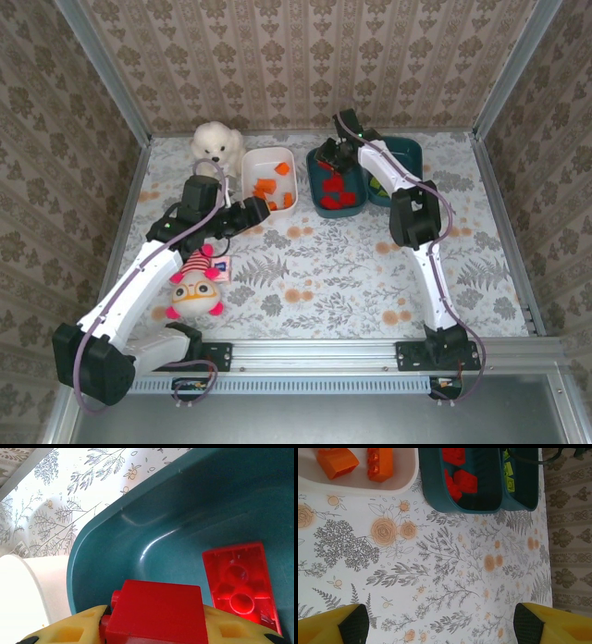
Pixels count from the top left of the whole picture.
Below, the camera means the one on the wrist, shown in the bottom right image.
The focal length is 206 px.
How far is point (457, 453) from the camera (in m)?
0.39
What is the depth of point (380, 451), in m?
0.27
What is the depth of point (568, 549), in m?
0.70
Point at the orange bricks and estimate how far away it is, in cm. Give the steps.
Pixel: (335, 460)
Opposite edges: (321, 466), (352, 453)
Size in pixels = √((352 - 321)² + (466 - 453)²) = 34 px
Actual size ≈ 4.1 cm
Distance = focal length · actual size / size in pixels = 206 · 4.1 / 34 = 24.8 cm
